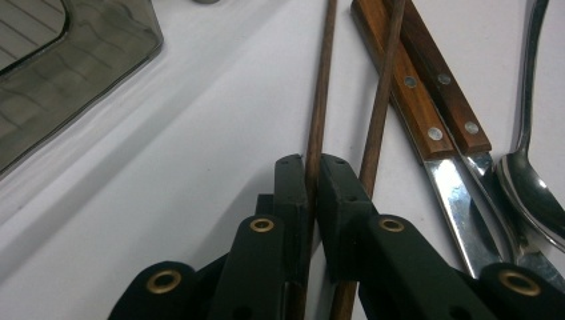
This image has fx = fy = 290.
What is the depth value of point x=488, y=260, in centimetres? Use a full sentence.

Measured from the camera, point x=488, y=260 is 10.3 cm away.

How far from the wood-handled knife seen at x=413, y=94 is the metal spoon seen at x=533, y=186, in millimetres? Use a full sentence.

A string stretched from the metal spoon seen at x=533, y=186 to the wood-handled knife seen at x=413, y=94 would measure 57 mm.

